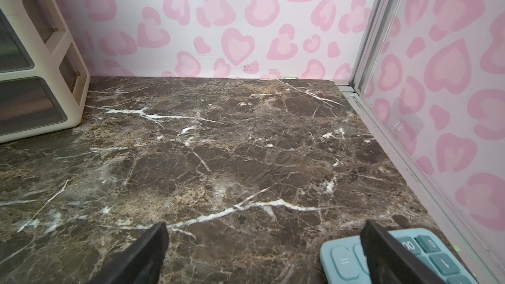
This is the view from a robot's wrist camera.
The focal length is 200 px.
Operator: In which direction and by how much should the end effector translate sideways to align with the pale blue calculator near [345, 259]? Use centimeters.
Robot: right: 7.0 centimetres
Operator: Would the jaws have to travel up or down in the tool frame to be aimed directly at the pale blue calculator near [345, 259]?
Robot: down
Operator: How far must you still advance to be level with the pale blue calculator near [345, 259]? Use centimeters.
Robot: 4.4 centimetres
